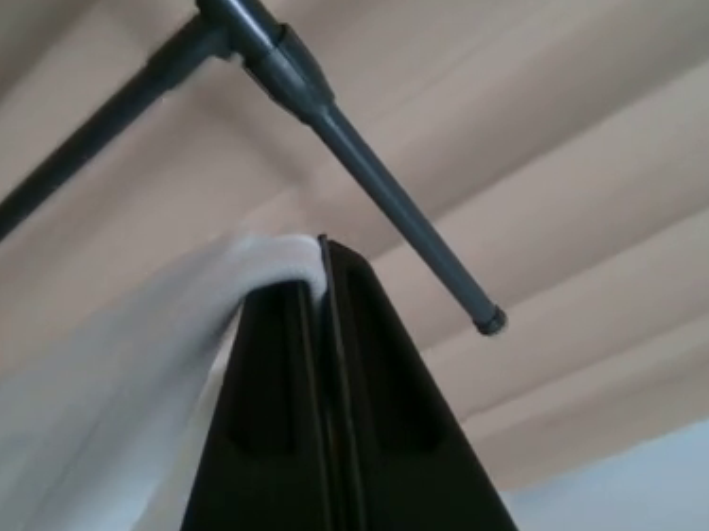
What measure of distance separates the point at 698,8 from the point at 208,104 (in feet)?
1.404

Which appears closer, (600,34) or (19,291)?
(600,34)

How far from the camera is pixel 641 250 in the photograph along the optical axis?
2.490ft

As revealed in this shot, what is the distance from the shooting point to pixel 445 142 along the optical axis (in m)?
0.613

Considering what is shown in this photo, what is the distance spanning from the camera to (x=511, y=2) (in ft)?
1.713

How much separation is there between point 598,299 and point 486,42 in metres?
0.400

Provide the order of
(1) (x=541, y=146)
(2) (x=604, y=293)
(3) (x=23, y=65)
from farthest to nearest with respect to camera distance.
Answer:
1. (2) (x=604, y=293)
2. (1) (x=541, y=146)
3. (3) (x=23, y=65)

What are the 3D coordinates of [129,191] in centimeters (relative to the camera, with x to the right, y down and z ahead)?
(-23.3, -7.7, 61.2)

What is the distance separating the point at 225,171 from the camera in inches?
23.15

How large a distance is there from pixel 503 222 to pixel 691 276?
0.288m

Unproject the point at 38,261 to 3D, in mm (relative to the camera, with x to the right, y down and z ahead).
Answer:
(-363, -5, 661)

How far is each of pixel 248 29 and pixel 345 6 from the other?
0.262 metres

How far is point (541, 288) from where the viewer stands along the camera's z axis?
770mm

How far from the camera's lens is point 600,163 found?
649mm

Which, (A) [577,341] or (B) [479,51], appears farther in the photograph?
(A) [577,341]

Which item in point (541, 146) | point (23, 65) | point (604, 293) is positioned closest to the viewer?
point (23, 65)

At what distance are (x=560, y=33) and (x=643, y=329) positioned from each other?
1.557ft

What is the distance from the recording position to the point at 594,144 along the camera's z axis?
63.0cm

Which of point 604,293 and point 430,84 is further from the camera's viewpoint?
point 604,293

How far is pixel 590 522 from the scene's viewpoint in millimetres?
1009

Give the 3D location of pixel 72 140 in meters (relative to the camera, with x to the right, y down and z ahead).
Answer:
(-0.153, -0.068, 0.317)

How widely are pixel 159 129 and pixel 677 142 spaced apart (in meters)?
0.509

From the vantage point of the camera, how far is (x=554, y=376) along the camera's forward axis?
911 millimetres
